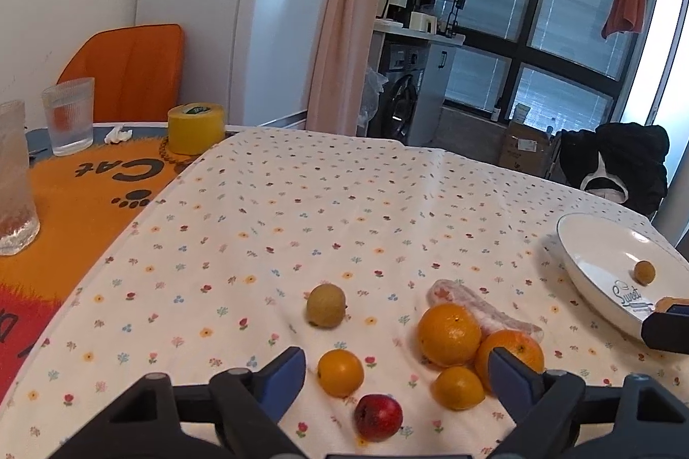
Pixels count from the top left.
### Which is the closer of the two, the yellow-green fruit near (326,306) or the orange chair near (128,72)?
the yellow-green fruit

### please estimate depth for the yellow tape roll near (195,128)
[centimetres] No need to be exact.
approx. 40 cm

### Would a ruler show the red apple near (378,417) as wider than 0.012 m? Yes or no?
yes

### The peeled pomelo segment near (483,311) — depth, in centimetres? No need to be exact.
approx. 25 cm

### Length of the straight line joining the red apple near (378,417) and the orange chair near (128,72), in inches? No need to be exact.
approx. 43 in

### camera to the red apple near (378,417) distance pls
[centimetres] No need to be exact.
approx. 17 cm

